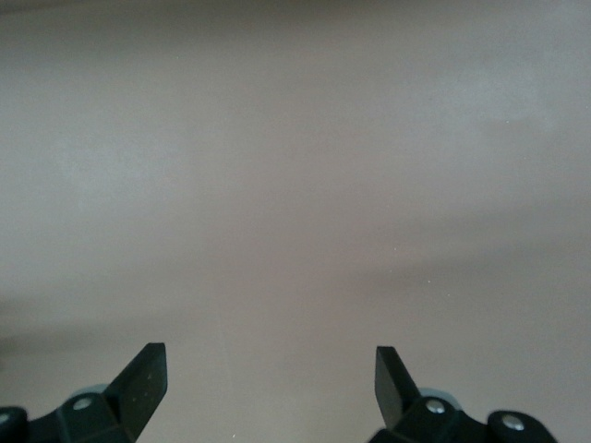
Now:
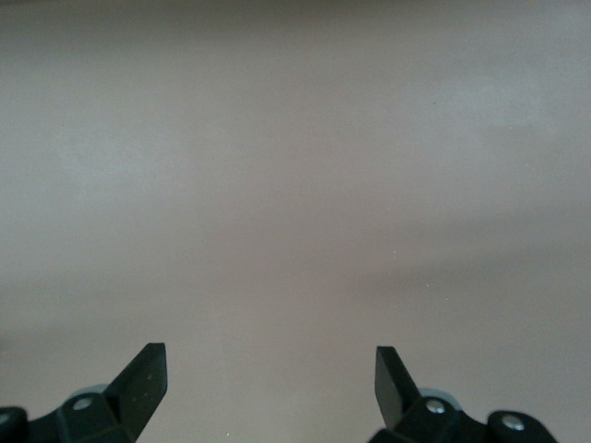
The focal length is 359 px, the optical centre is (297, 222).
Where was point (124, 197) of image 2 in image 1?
[124, 202]
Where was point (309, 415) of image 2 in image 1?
[315, 415]
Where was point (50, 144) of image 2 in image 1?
[49, 151]
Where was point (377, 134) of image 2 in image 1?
[374, 132]
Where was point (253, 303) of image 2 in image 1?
[255, 304]
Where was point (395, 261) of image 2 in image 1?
[396, 258]
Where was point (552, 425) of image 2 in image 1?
[558, 419]
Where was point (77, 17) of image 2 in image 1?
[72, 24]
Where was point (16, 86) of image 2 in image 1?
[13, 95]
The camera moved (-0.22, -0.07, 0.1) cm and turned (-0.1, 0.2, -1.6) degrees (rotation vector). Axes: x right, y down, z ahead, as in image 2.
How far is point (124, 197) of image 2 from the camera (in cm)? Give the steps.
Same point in image 1: (124, 202)
Lens distortion: small
Without the rotation = (124, 202) rotated by (0.1, -0.2, 1.6) degrees = (123, 196)
Disparity in x = 123 - 124 = -1 px, too small to triangulate
Estimated depth ≈ 55.9 cm
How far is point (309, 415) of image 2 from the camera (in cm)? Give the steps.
Same point in image 1: (315, 415)
Lens distortion: small
Without the rotation = (315, 415) rotated by (0.1, -0.2, 1.6) degrees = (308, 415)
Disparity in x = 308 - 309 = -1 px, too small to triangulate
Estimated depth ≈ 61.3 cm
